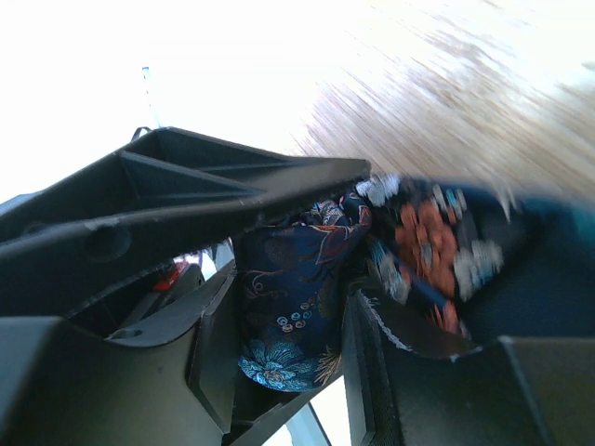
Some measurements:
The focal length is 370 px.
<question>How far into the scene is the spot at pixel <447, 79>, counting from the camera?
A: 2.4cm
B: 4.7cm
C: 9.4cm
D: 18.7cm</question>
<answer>C</answer>
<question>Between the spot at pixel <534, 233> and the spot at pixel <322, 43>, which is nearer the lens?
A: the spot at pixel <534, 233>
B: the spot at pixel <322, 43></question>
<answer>A</answer>
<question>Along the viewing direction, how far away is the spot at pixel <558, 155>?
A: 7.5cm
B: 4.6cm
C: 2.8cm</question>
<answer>A</answer>
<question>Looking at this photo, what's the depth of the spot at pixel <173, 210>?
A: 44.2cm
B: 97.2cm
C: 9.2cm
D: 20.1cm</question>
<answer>C</answer>
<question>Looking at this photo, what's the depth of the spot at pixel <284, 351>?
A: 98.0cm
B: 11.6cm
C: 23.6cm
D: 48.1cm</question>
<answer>B</answer>
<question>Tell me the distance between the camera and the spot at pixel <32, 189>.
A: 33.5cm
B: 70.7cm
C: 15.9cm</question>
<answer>B</answer>
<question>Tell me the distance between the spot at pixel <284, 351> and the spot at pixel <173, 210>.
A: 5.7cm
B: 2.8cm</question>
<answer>A</answer>
